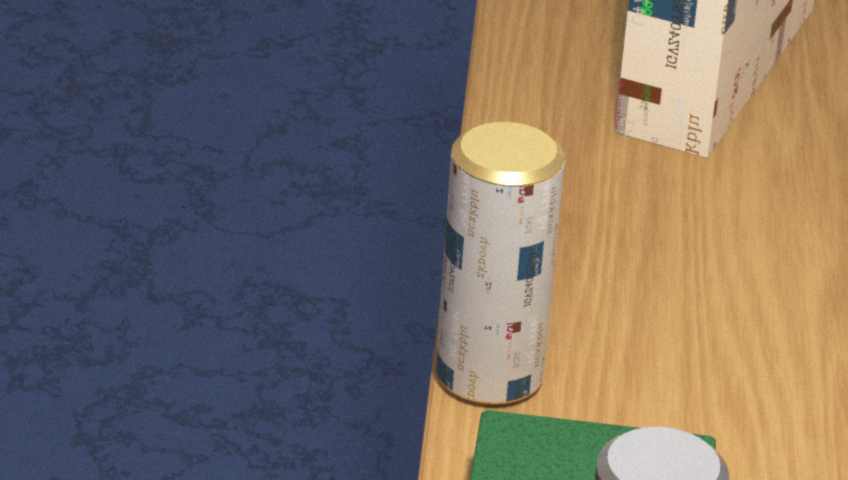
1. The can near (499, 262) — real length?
14 centimeters.
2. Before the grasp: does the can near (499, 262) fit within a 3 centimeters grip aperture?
Nope.
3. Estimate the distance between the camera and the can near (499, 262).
131 centimeters.
